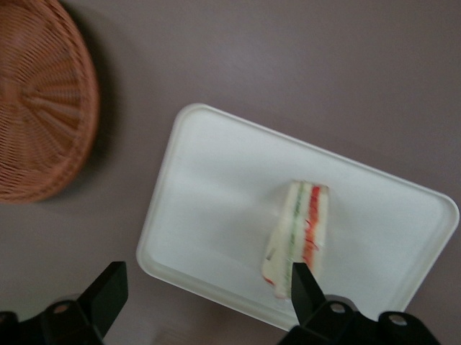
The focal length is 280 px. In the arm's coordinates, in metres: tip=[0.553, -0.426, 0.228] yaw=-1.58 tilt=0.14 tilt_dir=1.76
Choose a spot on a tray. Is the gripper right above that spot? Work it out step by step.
Tray: at (229, 168)
Going straight down, the gripper lands at: (245, 183)
Offset right in the picture: about -0.022 m
Offset up in the picture: about 0.021 m
Picture right, in the arm's axes = (cos(yaw), sin(yaw)) = (cos(-1.58), sin(-1.58)) = (-0.009, -1.000)
Picture up, in the arm's axes = (-sin(yaw), cos(yaw)) = (1.000, -0.009)
Move = offset right * picture right + offset up * picture up = -0.022 * (-0.009, -1.000) + 0.021 * (1.000, -0.009) = (0.021, 0.022) m
New position = tip + move = (0.553, -0.426) + (0.021, 0.022) = (0.574, -0.404) m
Length of the move = sqrt(0.021^2 + 0.022^2) = 0.030 m
Lined up (within 0.02 m)? 0.030 >= 0.02, so no
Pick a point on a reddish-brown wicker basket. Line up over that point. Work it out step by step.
Reddish-brown wicker basket: at (48, 85)
Going straight down, the gripper lands at: (245, 183)
Offset right in the picture: about -0.265 m
Offset up in the picture: about 0.133 m
Picture right, in the arm's axes = (cos(yaw), sin(yaw)) = (cos(-1.58), sin(-1.58)) = (-0.009, -1.000)
Picture up, in the arm's axes = (-sin(yaw), cos(yaw)) = (1.000, -0.009)
Move = offset right * picture right + offset up * picture up = -0.265 * (-0.009, -1.000) + 0.133 * (1.000, -0.009) = (0.135, 0.264) m
New position = tip + move = (0.553, -0.426) + (0.135, 0.264) = (0.688, -0.162) m
Length of the move = sqrt(0.135^2 + 0.264^2) = 0.297 m
Lined up already (within 0.02 m)? 0.297 >= 0.02, so no
